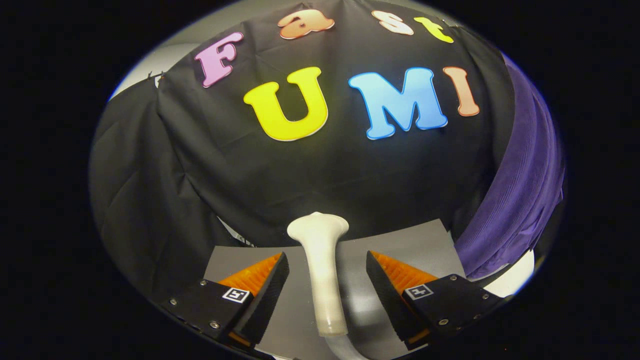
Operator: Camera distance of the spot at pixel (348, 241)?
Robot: 28.0 cm
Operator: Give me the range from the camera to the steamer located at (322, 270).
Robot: 20.7 cm
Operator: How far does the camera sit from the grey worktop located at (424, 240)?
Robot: 22.6 cm
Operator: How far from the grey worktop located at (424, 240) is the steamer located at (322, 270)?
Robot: 17.7 cm
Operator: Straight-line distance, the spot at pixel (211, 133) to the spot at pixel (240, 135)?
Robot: 15.0 cm
